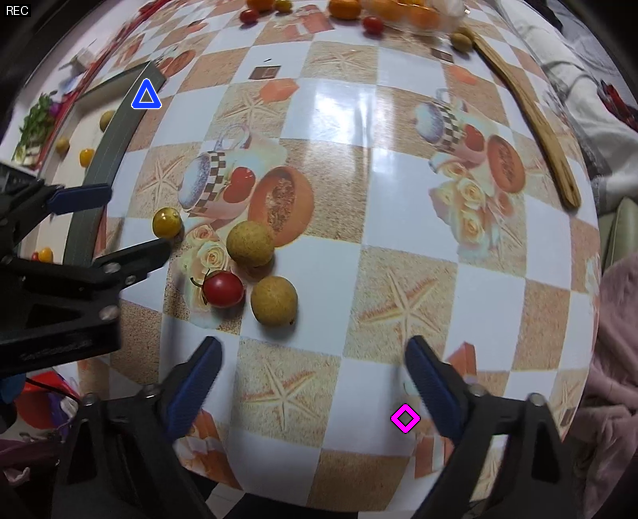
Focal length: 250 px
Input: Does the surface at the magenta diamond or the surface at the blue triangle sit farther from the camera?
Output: As for the surface at the magenta diamond and the surface at the blue triangle, the farther away is the surface at the blue triangle.
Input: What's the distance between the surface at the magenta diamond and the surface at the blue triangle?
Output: The surface at the magenta diamond and the surface at the blue triangle sit about 36.2 cm from each other.
